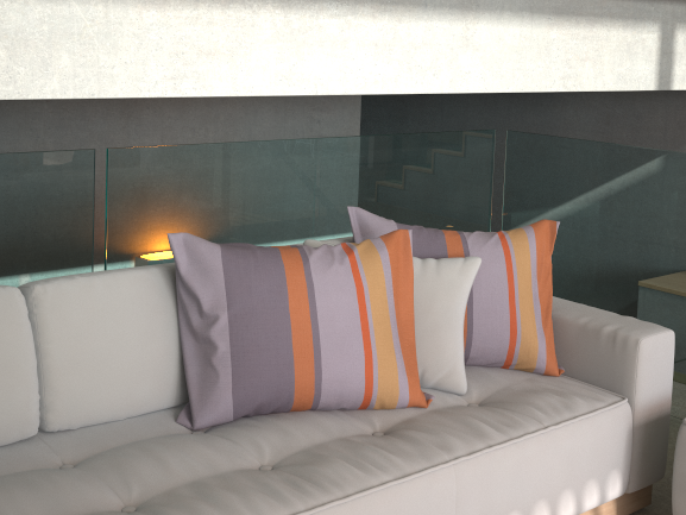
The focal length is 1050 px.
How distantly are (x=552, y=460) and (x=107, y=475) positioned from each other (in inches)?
46.3

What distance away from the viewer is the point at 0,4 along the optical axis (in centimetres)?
289

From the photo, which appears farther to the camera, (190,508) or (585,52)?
(585,52)

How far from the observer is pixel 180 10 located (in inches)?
129

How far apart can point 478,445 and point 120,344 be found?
38.0 inches

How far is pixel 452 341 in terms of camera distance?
3128 mm

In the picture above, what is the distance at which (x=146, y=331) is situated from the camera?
9.45ft

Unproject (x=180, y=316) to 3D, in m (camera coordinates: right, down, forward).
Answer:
(-0.45, 0.16, 2.93)

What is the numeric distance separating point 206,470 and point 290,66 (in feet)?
5.16

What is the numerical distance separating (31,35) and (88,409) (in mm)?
1071

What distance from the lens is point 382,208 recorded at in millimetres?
4715

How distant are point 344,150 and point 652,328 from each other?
5.66 feet

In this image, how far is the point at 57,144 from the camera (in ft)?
16.0

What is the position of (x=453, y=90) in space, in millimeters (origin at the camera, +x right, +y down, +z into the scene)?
(442, -663, 4147)

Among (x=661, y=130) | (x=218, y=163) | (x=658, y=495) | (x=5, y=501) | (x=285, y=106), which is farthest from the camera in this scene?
(x=661, y=130)

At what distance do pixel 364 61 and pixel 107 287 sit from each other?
144 cm

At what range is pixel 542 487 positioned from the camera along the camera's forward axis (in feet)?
9.50

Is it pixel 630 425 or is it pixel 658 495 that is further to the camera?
pixel 658 495

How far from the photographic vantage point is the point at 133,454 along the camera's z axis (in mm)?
2593

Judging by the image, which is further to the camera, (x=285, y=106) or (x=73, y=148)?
(x=285, y=106)

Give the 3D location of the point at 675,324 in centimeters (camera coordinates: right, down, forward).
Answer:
(142, 28, 453)

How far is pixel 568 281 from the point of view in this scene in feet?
16.2

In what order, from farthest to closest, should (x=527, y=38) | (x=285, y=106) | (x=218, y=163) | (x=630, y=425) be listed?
(x=285, y=106) → (x=527, y=38) → (x=218, y=163) → (x=630, y=425)
